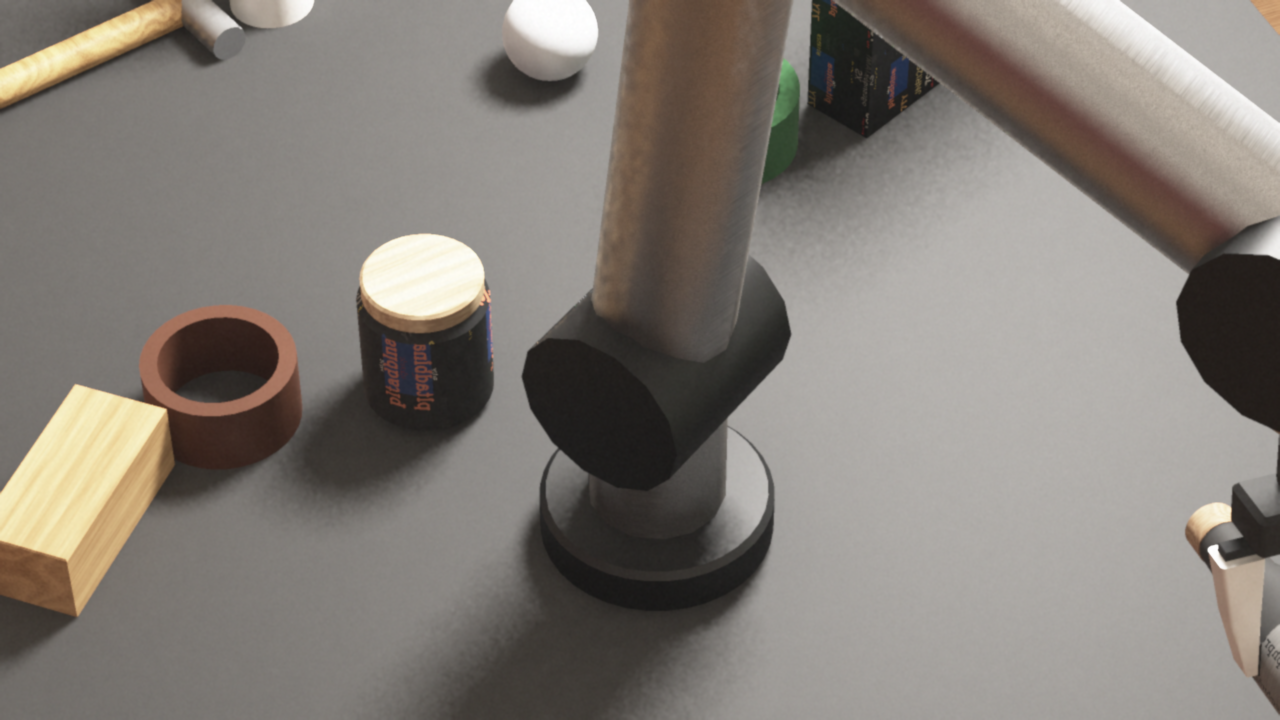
I'd like to know the distance between the ball at 549,37 and the spot at pixel 649,104. (Unit: metres) No need to be exact.
Around 0.6 m, point to point.
How much distance lies between the jar at 425,332 and the block at 80,497, point to point in metres? No need to be exact.
Approximately 0.2 m.
Could you estimate how far the jar at 425,332 is from the camera in metres? No need to be exact.
2.0 m or so.
camera to the ball at 549,37 distance pls
(Unit: metres) No need to be exact.
I'd estimate 2.3 m.
